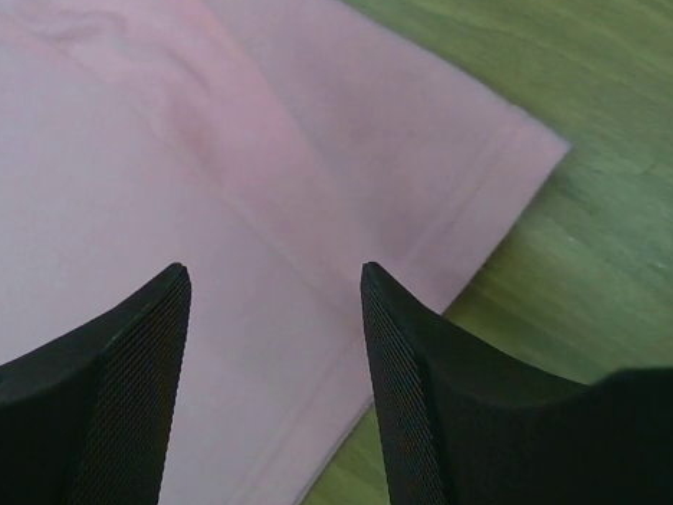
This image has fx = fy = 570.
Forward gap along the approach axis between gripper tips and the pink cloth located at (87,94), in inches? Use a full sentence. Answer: The forward offset of the pink cloth located at (87,94) from the gripper's fingertips along the gripper's pointing direction is 5 in.
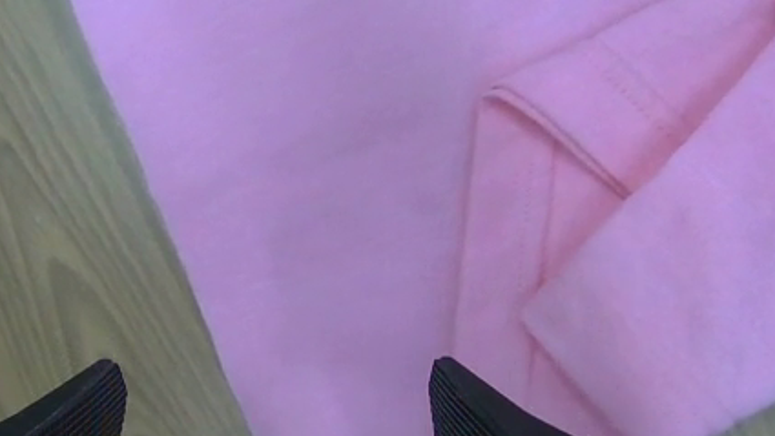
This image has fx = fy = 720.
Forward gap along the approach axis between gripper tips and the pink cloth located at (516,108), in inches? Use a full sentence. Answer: The forward offset of the pink cloth located at (516,108) from the gripper's fingertips along the gripper's pointing direction is 3 in.
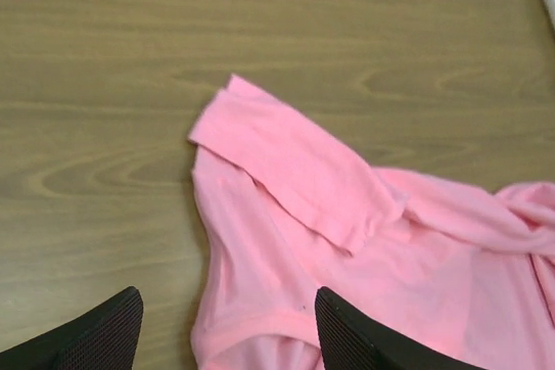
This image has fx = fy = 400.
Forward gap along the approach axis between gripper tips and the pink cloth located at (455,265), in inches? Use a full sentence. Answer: The forward offset of the pink cloth located at (455,265) from the gripper's fingertips along the gripper's pointing direction is 6 in.
